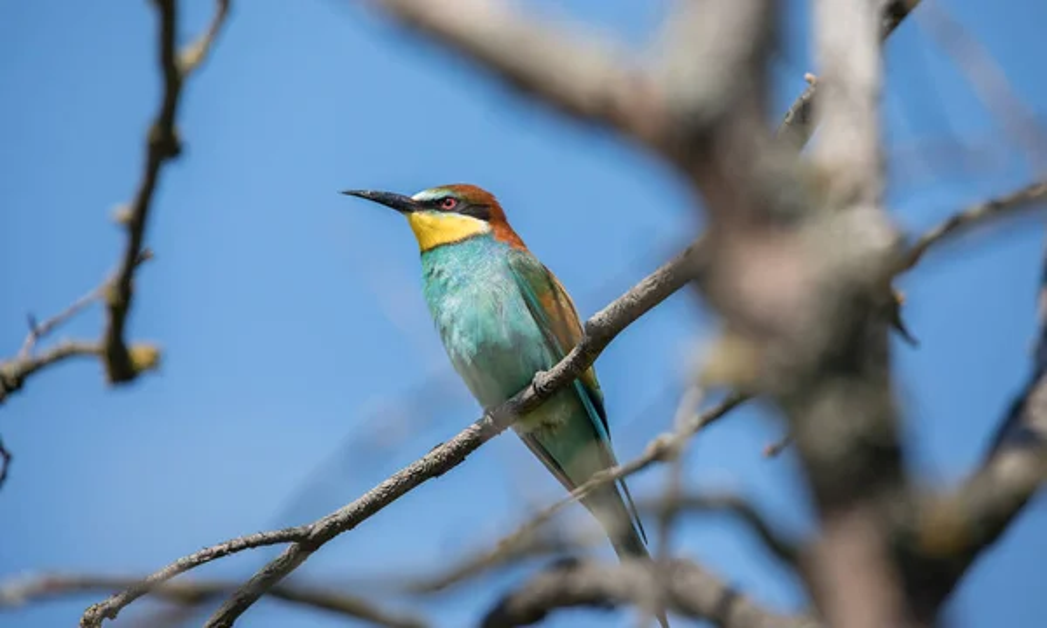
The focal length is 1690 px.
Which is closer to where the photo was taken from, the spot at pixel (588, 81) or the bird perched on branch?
Looks like the spot at pixel (588, 81).
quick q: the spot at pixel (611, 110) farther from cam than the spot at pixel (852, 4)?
nope
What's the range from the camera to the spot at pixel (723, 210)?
372 mm.
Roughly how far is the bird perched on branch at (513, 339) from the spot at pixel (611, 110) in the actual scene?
About 392 mm, straight-line.
